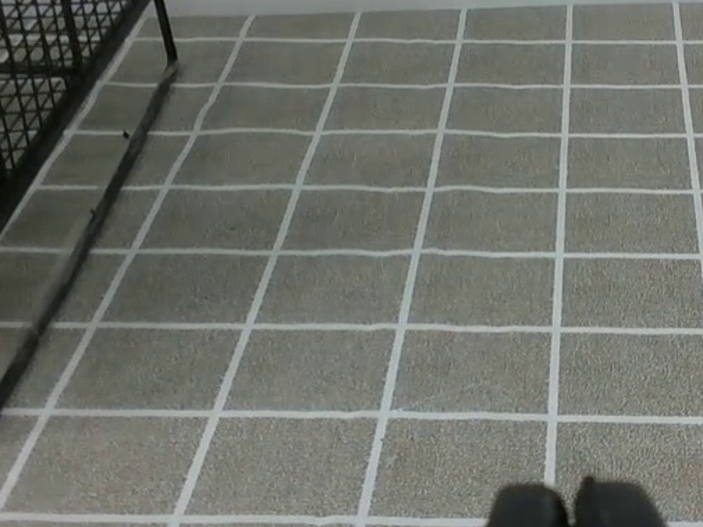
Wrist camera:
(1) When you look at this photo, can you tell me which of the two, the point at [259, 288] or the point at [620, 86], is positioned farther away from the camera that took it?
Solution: the point at [620, 86]
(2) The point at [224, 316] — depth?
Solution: 15.9 inches
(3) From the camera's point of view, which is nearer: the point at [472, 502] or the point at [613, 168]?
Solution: the point at [472, 502]
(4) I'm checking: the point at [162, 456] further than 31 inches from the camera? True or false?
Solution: false
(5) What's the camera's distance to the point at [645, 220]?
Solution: 16.8 inches
